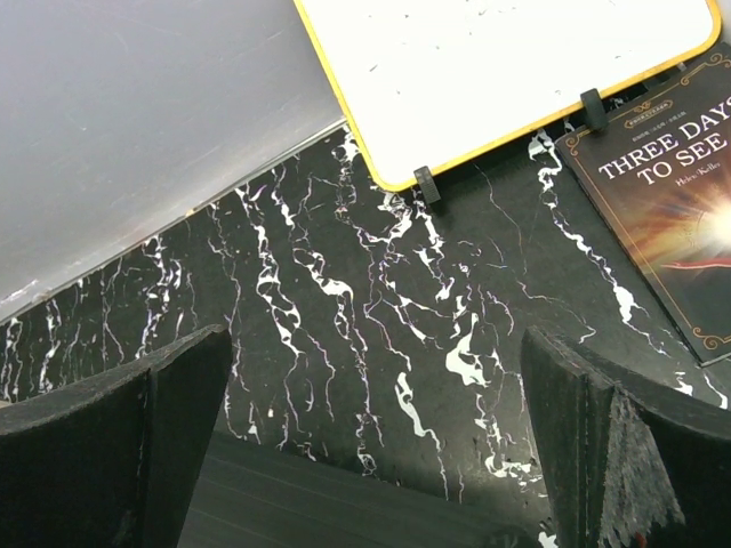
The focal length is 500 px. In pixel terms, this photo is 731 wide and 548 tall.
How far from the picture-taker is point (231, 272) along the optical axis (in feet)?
1.683

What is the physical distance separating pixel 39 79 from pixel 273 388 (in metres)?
0.335

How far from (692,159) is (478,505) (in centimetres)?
29.7

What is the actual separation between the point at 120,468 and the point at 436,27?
1.338 feet

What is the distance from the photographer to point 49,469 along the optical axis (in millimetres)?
73

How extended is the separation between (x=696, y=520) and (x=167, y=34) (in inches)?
19.55

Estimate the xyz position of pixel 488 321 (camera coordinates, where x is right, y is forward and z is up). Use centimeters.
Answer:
(9.6, 38.1, -3.7)

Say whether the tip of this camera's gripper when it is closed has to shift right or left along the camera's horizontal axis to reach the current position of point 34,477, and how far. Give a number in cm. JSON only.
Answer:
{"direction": "left", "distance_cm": 4.8}

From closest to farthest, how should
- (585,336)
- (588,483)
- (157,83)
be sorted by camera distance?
1. (588,483)
2. (585,336)
3. (157,83)

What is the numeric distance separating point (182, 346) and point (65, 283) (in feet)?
1.920

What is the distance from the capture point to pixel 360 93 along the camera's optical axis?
427 millimetres

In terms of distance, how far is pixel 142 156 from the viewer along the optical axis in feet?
1.737

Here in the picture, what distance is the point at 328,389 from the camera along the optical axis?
1.366 feet

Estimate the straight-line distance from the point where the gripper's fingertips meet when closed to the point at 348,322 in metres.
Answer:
0.285

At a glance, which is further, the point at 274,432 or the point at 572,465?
the point at 274,432

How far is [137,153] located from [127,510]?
1.640 ft

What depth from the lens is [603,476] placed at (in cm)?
9.0

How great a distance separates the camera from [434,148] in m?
0.420

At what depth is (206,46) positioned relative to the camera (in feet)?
1.497

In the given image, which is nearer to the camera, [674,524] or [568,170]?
[674,524]

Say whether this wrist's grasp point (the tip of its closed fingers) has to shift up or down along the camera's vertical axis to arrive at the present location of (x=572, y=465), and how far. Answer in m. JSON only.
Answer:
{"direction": "down", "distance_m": 0.023}

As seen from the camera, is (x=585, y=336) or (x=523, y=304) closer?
(x=585, y=336)

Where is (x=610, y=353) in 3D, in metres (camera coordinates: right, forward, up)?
(0.173, 0.335, -0.056)

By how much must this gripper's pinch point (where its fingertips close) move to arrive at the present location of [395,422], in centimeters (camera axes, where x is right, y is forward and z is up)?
(2.1, 23.2, -9.7)

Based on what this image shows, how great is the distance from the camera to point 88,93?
46.5 centimetres

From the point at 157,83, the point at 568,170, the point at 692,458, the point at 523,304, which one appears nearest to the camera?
the point at 692,458

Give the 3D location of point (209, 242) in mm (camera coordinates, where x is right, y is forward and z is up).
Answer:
(-166, 543, 34)
